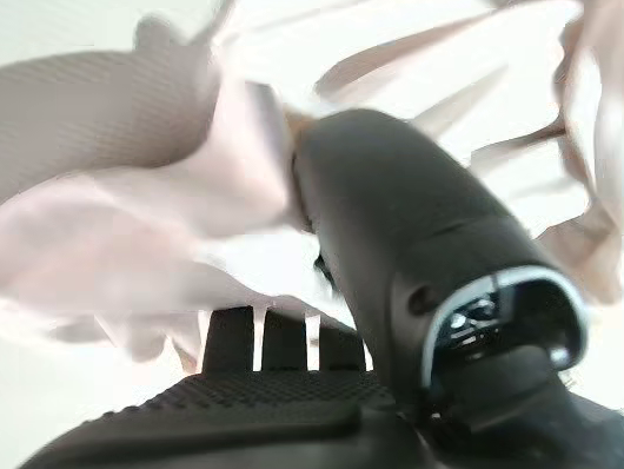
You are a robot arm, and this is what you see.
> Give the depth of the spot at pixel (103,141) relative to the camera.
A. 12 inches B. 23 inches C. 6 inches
C
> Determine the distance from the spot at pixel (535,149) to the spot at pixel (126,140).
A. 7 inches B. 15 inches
A
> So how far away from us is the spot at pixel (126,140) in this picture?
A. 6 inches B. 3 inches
A
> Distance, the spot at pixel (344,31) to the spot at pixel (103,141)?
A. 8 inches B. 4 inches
B
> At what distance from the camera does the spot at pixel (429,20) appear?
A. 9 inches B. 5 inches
B
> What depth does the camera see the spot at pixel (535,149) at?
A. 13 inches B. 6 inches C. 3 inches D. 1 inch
B
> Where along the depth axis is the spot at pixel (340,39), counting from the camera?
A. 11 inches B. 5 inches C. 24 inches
B
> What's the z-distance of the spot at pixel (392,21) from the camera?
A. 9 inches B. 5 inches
B
